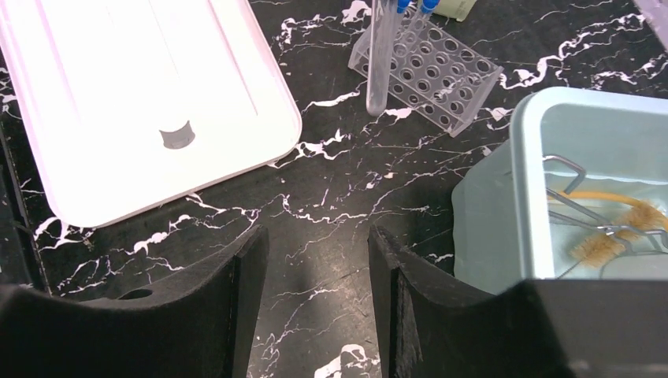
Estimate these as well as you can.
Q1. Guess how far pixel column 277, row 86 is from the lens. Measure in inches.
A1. Roughly 12.9 inches.

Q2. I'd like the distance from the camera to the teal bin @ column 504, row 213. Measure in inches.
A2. Roughly 8.7 inches.

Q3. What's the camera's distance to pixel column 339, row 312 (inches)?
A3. Roughly 11.7 inches.

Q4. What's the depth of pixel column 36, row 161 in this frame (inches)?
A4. Roughly 11.0 inches.

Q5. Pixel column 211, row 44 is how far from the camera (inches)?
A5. Roughly 13.2 inches.

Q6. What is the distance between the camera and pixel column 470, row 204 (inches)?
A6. Roughly 10.8 inches.

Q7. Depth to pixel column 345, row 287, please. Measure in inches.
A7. Roughly 11.9 inches.

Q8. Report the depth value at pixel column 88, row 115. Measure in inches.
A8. Roughly 12.0 inches.

